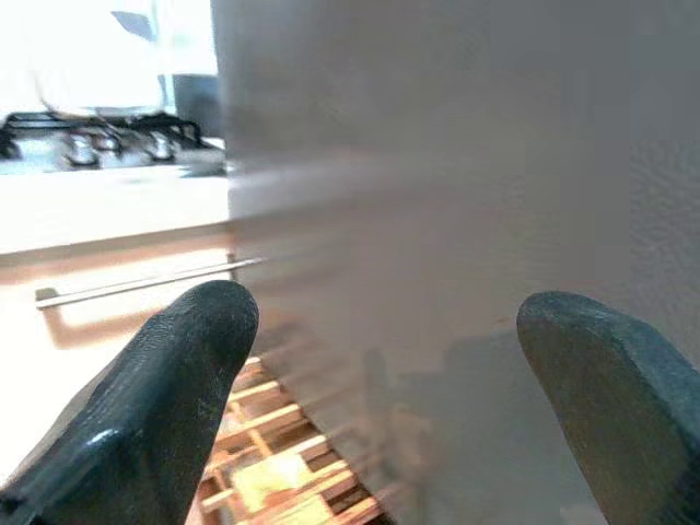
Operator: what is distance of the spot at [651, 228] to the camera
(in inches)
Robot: 4.9 inches
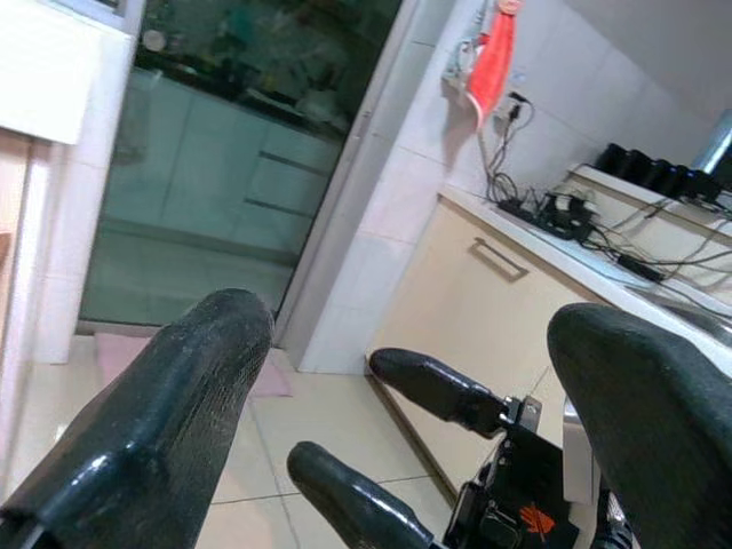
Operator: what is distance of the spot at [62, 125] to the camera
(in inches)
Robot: 19.7 inches
